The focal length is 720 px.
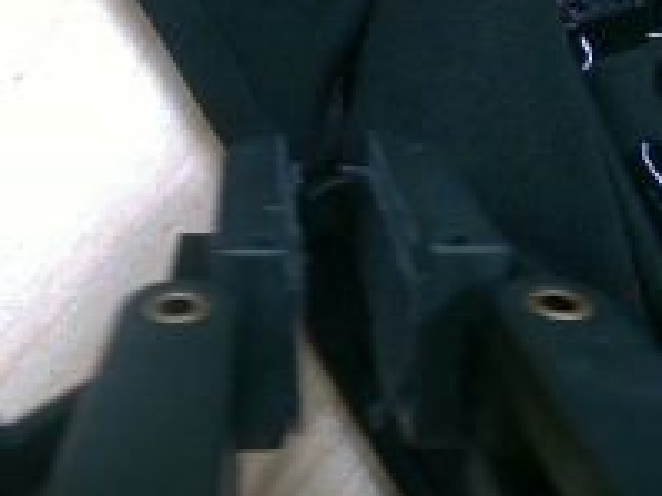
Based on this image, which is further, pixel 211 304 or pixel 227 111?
pixel 227 111

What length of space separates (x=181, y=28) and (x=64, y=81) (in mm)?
22

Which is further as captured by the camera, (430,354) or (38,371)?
(38,371)

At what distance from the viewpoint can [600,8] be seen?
123mm

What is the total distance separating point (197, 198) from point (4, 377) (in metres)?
0.038

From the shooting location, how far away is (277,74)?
10.6 cm

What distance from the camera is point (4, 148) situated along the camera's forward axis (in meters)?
0.109

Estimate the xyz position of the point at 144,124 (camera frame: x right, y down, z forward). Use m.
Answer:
(-0.030, -0.020, 0.114)

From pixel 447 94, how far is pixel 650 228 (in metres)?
0.035

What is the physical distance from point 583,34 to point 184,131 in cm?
6.7

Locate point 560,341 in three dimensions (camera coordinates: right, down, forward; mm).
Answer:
(21, 9, 69)

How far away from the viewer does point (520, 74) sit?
0.112 meters

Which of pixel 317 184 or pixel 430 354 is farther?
pixel 317 184

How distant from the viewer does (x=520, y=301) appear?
7.5 centimetres

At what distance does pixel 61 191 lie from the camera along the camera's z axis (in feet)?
0.356

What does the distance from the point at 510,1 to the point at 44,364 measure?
0.092 meters

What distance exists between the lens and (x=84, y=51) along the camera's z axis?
116 mm

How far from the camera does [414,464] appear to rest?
102mm

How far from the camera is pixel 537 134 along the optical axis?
4.28 inches

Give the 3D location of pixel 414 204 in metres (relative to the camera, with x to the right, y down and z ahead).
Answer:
(0.010, -0.005, 0.086)
